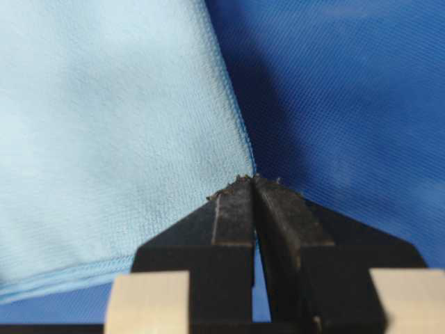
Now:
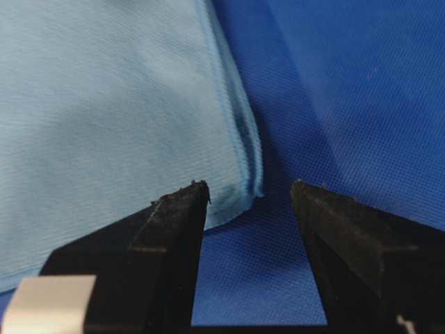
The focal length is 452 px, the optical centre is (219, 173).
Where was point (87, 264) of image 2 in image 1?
on the gripper
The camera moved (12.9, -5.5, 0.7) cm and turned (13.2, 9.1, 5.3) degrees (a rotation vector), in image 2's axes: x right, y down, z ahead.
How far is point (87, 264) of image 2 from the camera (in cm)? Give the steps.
Match in image 1: it moves with the camera, so can't triangulate
Depth: about 7.9 cm
